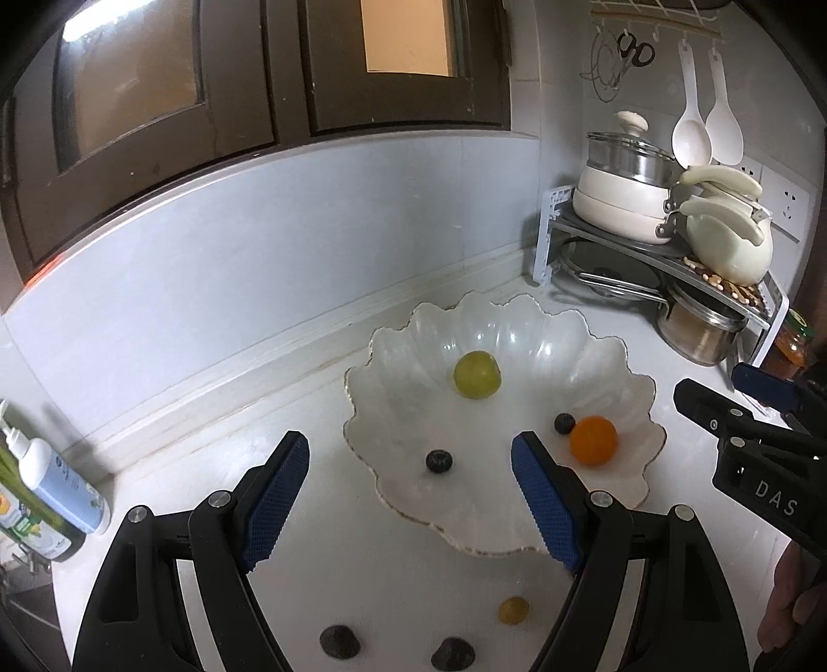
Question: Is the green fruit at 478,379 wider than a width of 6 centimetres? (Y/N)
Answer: N

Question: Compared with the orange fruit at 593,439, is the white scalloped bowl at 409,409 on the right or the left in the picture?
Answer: Left

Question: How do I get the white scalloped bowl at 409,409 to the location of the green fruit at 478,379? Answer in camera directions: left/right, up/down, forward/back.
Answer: Right by 7 centimetres, up by 3 centimetres, back by 1 centimetre

